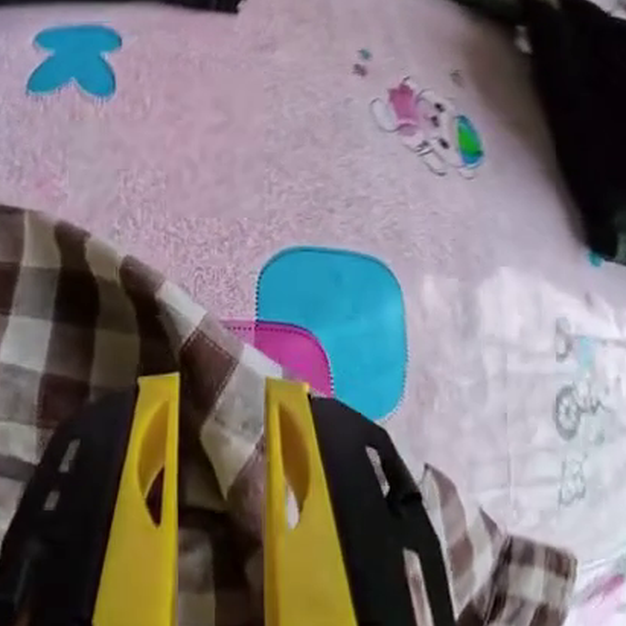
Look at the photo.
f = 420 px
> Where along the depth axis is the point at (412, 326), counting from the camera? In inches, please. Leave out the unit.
12.5
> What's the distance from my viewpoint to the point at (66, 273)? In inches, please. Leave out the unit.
7.8
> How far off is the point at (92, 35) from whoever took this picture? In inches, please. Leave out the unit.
10.6
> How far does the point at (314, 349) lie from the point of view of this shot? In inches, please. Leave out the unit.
10.9
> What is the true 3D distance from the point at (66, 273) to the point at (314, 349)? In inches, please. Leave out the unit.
6.3
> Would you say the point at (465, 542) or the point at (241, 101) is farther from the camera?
point at (241, 101)
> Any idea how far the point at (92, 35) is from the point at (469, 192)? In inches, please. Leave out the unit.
13.6
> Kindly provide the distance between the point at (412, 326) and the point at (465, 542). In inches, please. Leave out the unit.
6.2
